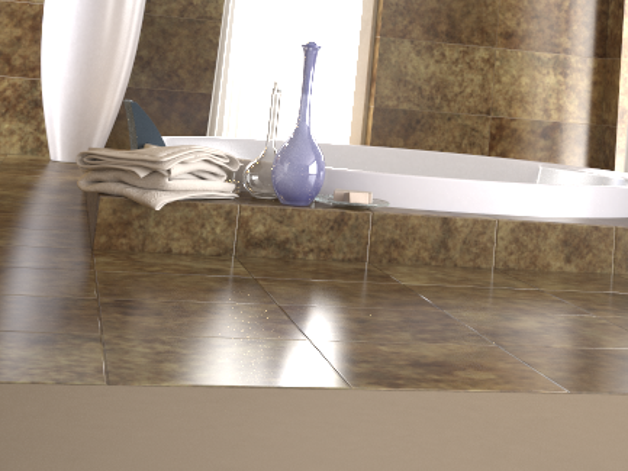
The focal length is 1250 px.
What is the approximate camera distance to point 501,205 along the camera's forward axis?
346cm

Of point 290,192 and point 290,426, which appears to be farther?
point 290,192

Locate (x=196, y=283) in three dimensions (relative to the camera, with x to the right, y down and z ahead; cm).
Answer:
(-24, 9, 276)

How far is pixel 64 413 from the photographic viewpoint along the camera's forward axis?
1690 millimetres

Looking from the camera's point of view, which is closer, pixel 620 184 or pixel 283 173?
pixel 283 173

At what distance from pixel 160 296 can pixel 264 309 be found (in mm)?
211

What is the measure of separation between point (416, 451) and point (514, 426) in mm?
200

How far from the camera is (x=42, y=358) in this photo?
1.97m

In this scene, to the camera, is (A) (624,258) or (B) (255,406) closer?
(B) (255,406)

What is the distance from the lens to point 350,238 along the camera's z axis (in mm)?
3267

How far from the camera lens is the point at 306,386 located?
75.0 inches

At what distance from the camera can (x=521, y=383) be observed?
2.01 metres

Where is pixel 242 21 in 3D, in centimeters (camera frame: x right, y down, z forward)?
(-37, -104, 629)

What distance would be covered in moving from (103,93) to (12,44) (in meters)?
0.61

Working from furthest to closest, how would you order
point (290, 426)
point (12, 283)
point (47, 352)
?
point (12, 283), point (47, 352), point (290, 426)

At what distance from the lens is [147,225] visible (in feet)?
10.4

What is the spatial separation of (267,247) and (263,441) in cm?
162

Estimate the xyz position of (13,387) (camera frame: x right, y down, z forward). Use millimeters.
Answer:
(-384, 182, 1802)

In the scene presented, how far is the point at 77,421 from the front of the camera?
5.45 feet

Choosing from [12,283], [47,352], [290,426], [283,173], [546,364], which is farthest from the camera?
[283,173]

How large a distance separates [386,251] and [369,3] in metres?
3.47

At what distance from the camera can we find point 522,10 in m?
6.60

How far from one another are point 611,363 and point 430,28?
448 cm
